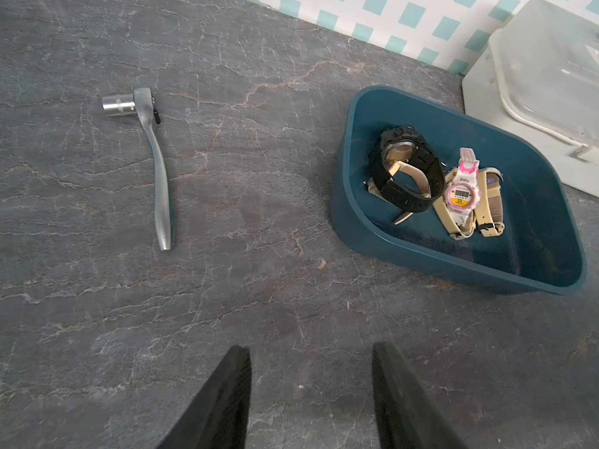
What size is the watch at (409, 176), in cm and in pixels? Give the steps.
Actual size ≈ 7.9 cm
Edge pixels: (380, 138), (431, 205)
Size in the image = √((431 - 380)² + (205 - 138)²) = 84 px
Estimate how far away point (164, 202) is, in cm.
23.0
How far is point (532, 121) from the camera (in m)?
0.340
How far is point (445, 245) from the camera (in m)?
0.312
